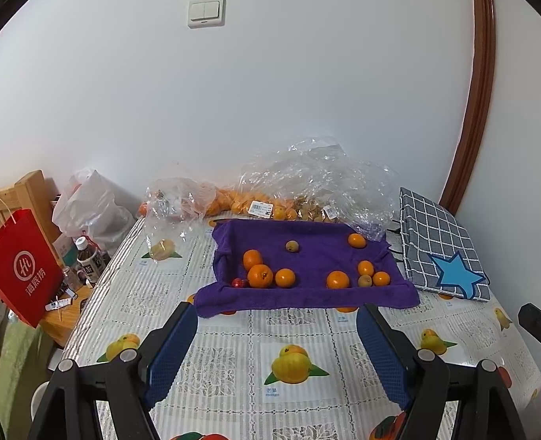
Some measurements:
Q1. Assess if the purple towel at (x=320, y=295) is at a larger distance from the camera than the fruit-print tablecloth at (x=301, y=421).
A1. yes

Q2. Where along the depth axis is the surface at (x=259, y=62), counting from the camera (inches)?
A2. 20.0in

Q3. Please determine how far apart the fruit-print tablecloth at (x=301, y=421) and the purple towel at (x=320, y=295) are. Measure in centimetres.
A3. 19.8cm

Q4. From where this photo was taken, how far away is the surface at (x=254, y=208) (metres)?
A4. 0.606m

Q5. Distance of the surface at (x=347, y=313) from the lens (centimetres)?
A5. 37.0cm

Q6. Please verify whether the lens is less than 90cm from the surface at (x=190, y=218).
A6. yes

